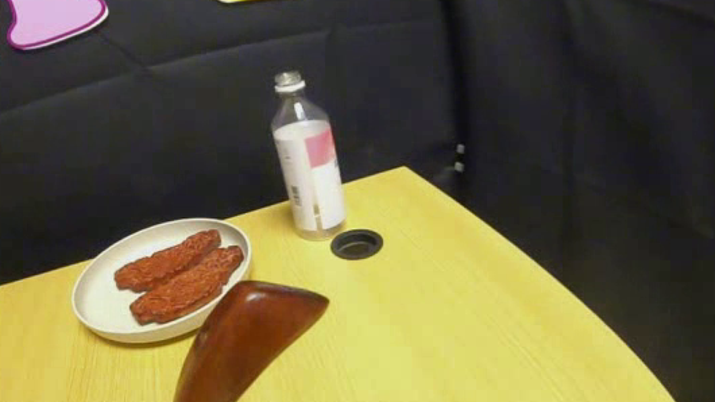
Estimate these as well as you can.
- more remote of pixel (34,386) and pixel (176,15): pixel (176,15)
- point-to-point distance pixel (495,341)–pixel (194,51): 21.3 in
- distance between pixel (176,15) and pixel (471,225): 19.1 in
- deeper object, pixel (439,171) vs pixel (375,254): pixel (439,171)
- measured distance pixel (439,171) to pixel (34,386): 29.9 in
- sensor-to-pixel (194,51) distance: 21.7 in
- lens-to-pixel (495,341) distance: 12.1 in
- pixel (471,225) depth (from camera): 18.0 in
